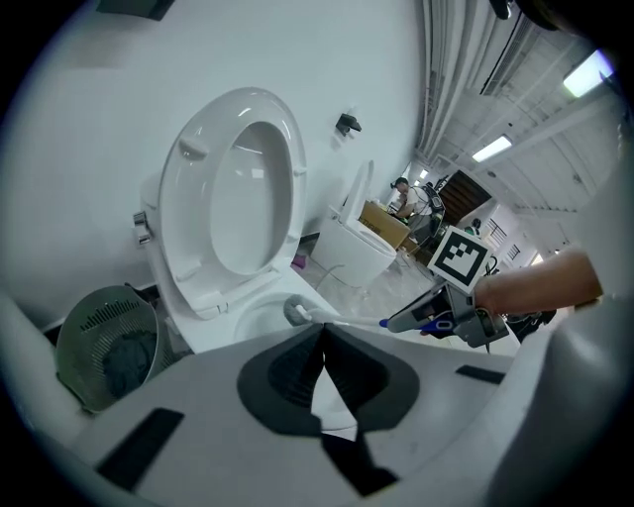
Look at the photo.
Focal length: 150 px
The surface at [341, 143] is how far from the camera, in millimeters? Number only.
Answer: 956
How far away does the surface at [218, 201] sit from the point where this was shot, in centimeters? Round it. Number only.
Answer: 25
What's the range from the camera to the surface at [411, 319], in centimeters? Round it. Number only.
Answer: 19
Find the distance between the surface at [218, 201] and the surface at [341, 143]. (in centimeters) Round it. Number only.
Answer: 106
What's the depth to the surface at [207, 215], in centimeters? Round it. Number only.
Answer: 20
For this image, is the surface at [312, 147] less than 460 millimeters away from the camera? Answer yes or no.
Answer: No
